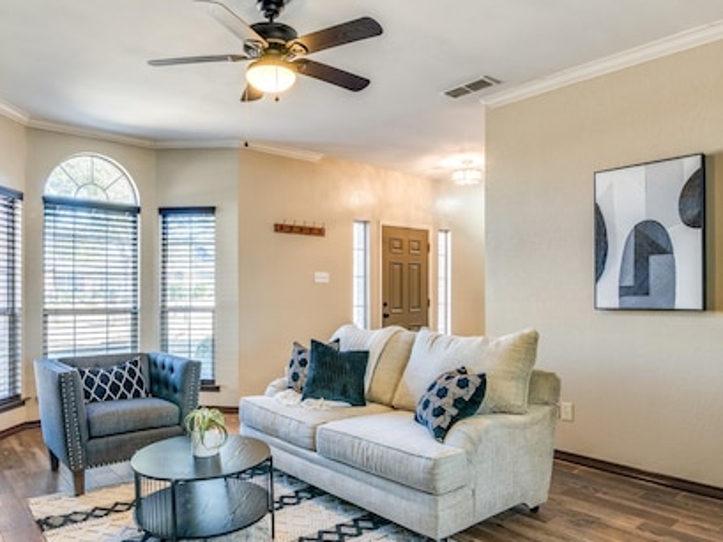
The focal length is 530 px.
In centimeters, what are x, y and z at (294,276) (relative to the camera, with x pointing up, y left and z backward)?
(-7, 77, -593)

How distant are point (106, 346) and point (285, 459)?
9.02ft

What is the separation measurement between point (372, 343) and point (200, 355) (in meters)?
2.49

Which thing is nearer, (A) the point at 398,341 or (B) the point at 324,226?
(A) the point at 398,341

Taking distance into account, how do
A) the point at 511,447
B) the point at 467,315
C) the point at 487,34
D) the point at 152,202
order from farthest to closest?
1. the point at 467,315
2. the point at 152,202
3. the point at 487,34
4. the point at 511,447

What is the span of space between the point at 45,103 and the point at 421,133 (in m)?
3.35

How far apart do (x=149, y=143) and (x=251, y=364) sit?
8.28ft

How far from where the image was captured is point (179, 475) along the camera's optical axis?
2321 mm

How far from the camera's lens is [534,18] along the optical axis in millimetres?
3164

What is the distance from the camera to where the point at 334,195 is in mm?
6391

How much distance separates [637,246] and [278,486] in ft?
9.16

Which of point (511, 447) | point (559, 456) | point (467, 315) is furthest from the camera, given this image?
point (467, 315)

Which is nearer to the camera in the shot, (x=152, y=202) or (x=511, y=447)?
(x=511, y=447)

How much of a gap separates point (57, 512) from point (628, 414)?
11.8 feet

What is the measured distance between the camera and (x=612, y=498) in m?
3.25

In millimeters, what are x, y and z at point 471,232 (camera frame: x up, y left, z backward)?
(496, -1425, -7188)

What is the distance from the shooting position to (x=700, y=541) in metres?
2.71

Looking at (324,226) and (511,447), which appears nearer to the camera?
(511,447)

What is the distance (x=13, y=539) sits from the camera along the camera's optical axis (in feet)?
8.23

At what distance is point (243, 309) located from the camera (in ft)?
18.0

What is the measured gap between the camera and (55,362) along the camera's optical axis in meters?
3.42

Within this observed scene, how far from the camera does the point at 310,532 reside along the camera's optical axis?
2657mm

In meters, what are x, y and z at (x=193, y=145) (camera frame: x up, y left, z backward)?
(1.30, 1.76, -5.50)
